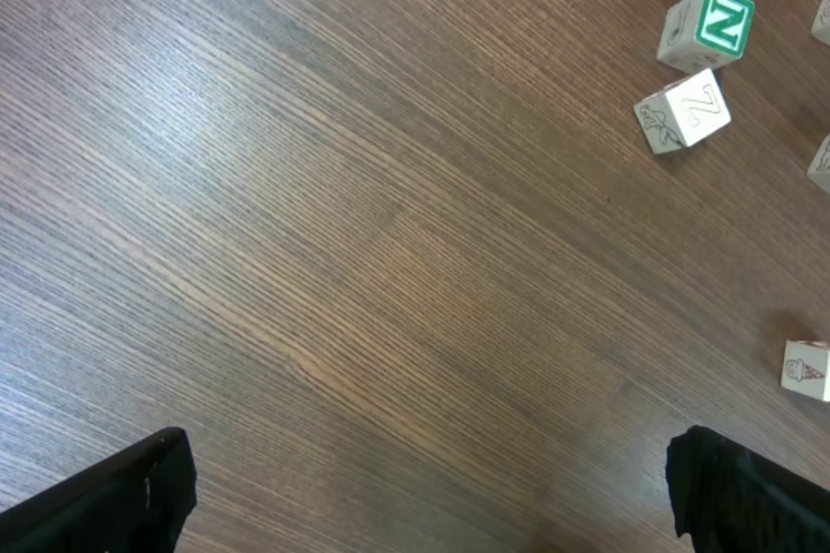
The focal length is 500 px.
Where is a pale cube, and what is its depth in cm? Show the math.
Position in the image: (826, 369)
Opposite edges: (820, 399), (829, 344)
Apparent size = √((829 - 820)² + (399 - 344)²) = 56 px
True size ≈ 3.2 cm
Distance from the camera = focal length × true size / apparent size = 500 × 3.2 / 56 = 28.6 cm
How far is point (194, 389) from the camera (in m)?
0.241
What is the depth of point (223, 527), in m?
0.249
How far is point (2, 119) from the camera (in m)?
0.216
